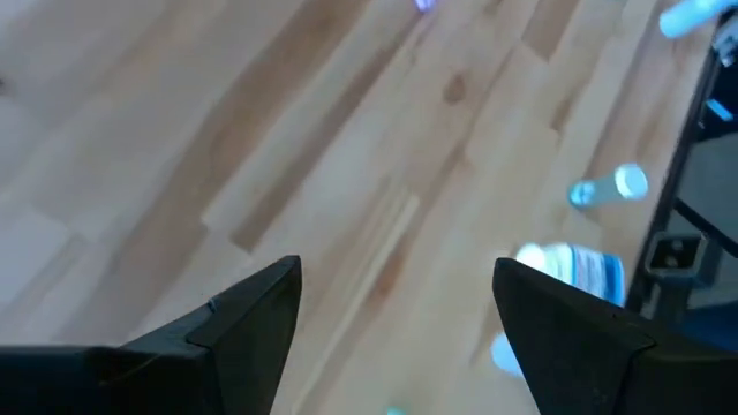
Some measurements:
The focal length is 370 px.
How much jaw opening does the white cap at (631,180) require? (Unit: cm)
Answer: ~2.6 centimeters
distance camera the white cap at (631,180)
(Unit: cm)
Answer: ~30.8 centimeters
